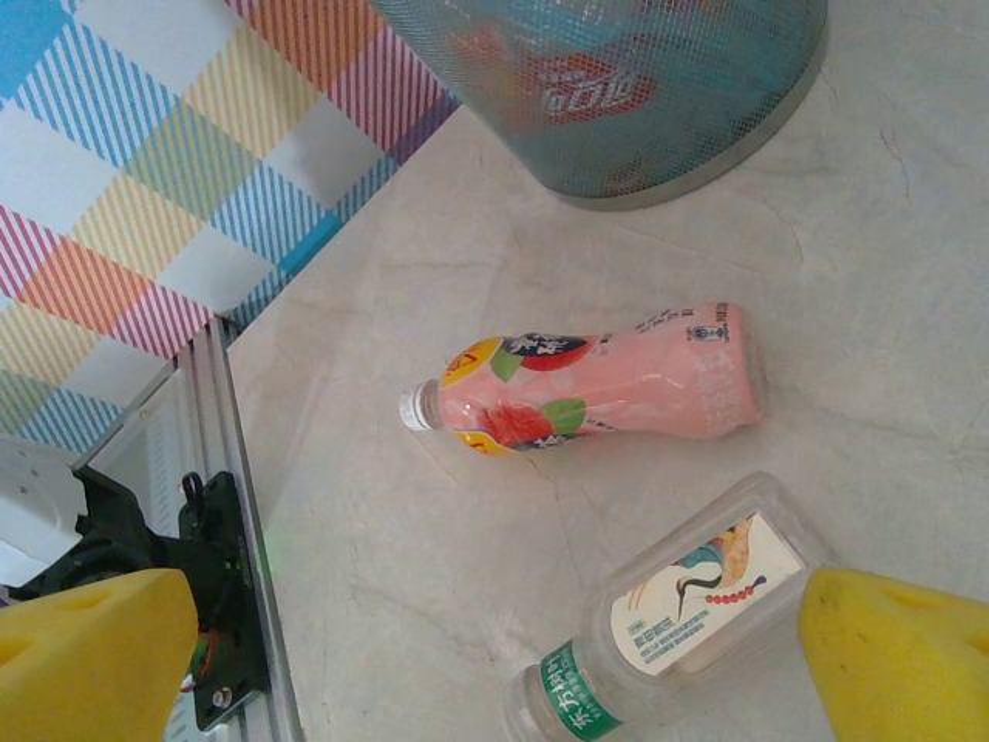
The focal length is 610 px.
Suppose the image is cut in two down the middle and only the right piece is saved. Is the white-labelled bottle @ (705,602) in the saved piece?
Yes.
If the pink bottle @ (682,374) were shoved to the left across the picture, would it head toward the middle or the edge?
The middle.
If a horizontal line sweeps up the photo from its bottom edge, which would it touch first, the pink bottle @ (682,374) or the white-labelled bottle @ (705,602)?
The white-labelled bottle.
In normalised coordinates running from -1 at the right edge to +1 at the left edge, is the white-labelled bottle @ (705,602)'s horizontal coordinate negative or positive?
Negative.
